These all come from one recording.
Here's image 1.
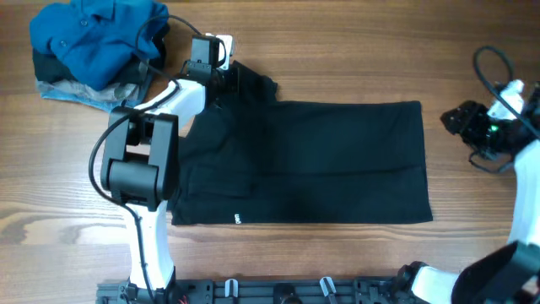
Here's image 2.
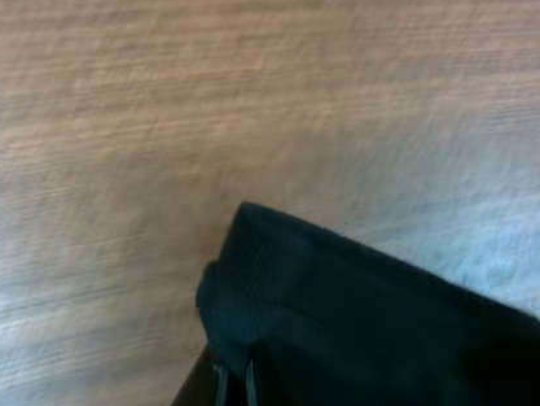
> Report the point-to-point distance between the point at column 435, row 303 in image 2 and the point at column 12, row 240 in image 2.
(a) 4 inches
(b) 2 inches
a
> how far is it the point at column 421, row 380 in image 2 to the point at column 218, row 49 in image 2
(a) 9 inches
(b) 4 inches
b
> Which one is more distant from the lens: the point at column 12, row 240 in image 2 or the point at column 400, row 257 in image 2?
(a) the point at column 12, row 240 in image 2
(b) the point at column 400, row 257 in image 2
b
